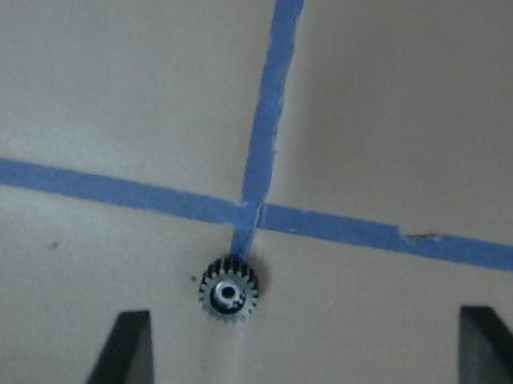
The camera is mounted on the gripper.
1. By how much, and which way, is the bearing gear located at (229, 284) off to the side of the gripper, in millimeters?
Something like 21 mm left.
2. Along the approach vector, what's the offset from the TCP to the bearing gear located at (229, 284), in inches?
2.9 in or so.
